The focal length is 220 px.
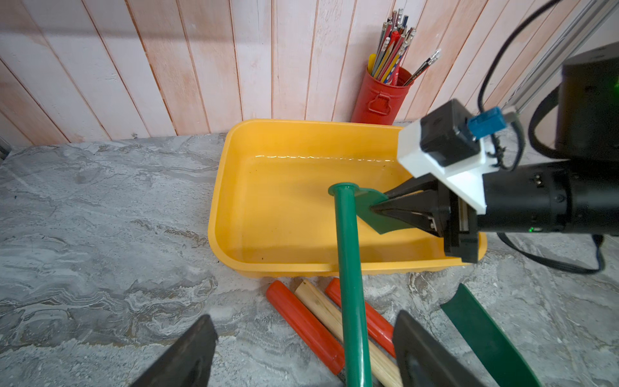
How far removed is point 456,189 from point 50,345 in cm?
40.8

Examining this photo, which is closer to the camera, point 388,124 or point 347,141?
point 347,141

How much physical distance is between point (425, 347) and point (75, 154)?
53.8 centimetres

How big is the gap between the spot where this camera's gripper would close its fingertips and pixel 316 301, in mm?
178

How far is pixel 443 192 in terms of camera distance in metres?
0.19

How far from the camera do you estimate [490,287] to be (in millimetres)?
316

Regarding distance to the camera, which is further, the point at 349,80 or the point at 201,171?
the point at 349,80

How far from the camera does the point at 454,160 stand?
0.14 metres

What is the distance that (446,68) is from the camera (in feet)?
1.60

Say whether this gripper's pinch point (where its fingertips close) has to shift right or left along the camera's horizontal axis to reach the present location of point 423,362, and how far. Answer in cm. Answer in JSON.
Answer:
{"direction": "right", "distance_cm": 3.9}

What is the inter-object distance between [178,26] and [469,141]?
41.4 cm

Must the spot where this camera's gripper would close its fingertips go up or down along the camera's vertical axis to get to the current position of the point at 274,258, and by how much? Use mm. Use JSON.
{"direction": "down", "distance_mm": 28}

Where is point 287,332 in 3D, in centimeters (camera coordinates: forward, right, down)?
(25.8, -2.0, 15.0)

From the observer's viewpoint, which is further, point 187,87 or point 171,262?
point 187,87

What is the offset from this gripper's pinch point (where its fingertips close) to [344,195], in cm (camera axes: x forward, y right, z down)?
(12.7, 4.1, -5.2)

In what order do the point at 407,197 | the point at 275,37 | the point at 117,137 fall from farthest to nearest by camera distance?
the point at 117,137 > the point at 275,37 > the point at 407,197

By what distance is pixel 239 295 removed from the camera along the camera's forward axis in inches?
10.75

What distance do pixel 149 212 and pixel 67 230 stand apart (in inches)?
3.90

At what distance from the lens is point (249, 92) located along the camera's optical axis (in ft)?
1.40

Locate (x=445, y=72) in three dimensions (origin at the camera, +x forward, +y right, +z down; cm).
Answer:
(49.3, 32.1, -26.8)

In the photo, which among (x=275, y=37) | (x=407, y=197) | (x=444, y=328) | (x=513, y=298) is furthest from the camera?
(x=275, y=37)

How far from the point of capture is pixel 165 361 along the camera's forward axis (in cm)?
6.7

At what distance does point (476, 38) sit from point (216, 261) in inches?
25.33

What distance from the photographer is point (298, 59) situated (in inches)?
16.09

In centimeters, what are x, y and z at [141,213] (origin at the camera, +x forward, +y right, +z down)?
(32.2, -24.1, 2.1)

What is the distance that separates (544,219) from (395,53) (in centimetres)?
30.8

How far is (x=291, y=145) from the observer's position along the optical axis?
0.39 meters
